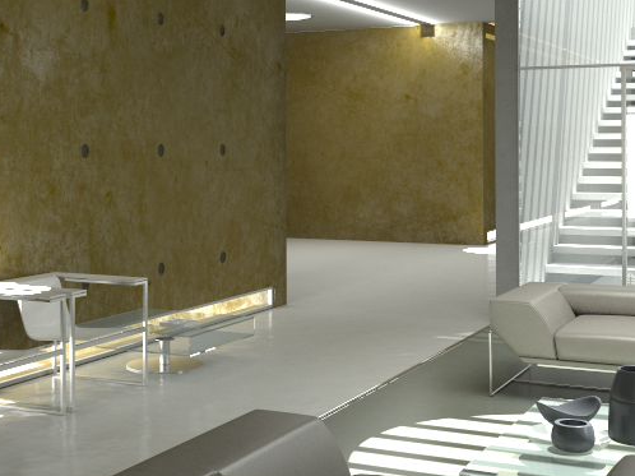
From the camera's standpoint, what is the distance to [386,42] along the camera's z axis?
1734 centimetres

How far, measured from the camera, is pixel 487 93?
673 inches

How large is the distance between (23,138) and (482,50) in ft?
35.8

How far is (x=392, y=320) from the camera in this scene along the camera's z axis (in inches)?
384

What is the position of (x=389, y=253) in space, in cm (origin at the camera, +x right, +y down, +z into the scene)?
(98, 20, 1576)

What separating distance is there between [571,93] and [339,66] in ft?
28.5

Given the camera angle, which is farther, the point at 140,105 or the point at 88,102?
the point at 140,105

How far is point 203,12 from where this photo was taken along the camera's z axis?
29.6 feet

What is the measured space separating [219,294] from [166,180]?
4.26 feet

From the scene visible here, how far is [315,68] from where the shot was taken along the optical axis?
17830 millimetres

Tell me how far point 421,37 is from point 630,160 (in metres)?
8.41

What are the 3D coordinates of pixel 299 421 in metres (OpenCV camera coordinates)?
(-0.06, 0.60, 3.80)

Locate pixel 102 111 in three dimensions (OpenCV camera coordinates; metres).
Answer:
(-1.50, -0.88, 7.75)

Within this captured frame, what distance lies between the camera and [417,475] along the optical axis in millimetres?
5259

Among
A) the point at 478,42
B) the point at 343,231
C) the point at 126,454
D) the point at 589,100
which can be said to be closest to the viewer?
the point at 126,454

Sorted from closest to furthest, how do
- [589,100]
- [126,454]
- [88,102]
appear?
[126,454] < [88,102] < [589,100]

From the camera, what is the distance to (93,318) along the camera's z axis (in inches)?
306

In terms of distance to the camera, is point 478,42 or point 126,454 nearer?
point 126,454

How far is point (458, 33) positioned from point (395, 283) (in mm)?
5917

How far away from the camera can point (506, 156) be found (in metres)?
9.52

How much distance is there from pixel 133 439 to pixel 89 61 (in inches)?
116

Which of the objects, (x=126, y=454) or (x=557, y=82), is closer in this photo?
(x=126, y=454)

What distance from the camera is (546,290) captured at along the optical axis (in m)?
7.27
